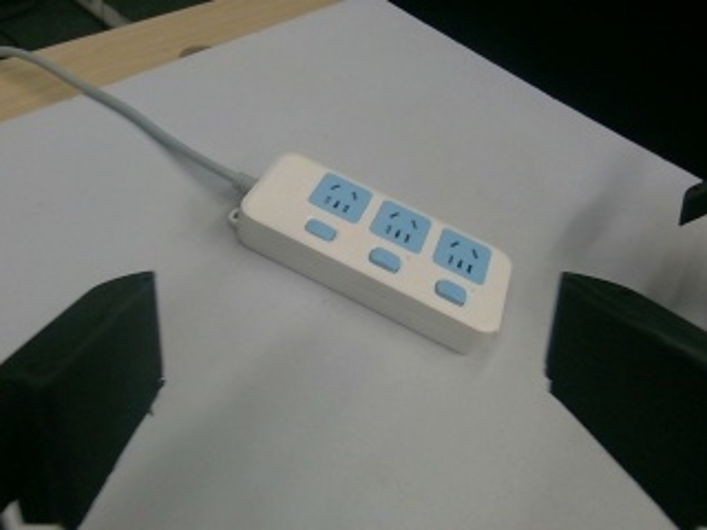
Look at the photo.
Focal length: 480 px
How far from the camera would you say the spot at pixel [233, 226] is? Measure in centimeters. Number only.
30.7

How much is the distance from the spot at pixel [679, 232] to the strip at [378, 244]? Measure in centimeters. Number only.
29.9

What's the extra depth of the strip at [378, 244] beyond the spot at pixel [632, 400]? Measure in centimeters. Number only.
21.4

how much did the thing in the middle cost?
can't tell from the photo

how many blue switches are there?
there are three blue switches.

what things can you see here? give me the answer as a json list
["white power strip with blue sockets", "grey power cable", "white tabletop surface", "light wood edge", "dark gripper fingers"]

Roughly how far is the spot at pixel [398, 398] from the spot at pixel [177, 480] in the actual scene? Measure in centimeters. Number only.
12.1

